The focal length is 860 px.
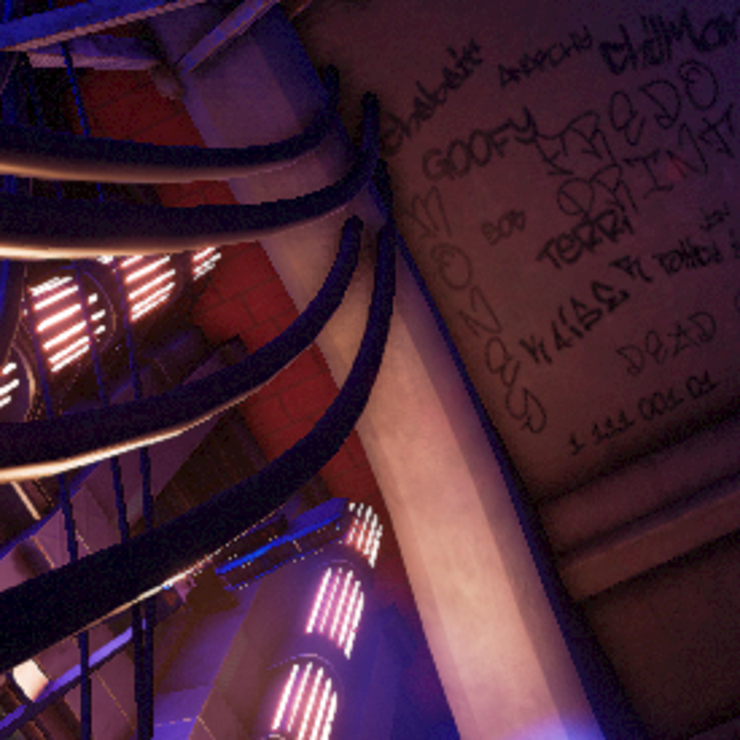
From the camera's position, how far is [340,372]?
345 inches

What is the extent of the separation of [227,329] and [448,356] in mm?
4981

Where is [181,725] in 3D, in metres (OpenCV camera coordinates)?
(-1.51, 3.04, 8.53)

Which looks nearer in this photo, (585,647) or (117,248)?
(117,248)

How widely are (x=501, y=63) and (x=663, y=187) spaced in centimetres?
230

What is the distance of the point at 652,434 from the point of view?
10199 millimetres

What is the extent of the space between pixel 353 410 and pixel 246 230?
143cm

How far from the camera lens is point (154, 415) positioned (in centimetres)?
361

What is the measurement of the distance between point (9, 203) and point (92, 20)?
3047 mm

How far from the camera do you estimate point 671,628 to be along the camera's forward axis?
10.5 m

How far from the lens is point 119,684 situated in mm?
8729

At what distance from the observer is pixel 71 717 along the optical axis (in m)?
8.15

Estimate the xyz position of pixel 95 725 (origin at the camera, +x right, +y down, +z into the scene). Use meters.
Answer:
(-2.15, 2.88, 8.28)

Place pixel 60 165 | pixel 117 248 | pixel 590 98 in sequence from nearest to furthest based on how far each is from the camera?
pixel 117 248 < pixel 60 165 < pixel 590 98

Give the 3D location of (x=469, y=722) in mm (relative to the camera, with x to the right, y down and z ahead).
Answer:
(942, 2990, 7845)

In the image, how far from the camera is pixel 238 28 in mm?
6917

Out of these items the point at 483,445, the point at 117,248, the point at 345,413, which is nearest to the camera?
the point at 117,248

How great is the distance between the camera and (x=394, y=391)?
8.52m

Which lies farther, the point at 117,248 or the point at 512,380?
the point at 512,380

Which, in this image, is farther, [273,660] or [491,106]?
[273,660]

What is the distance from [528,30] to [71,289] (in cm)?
525

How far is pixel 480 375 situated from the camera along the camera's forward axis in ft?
33.7

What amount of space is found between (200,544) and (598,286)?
7469 mm
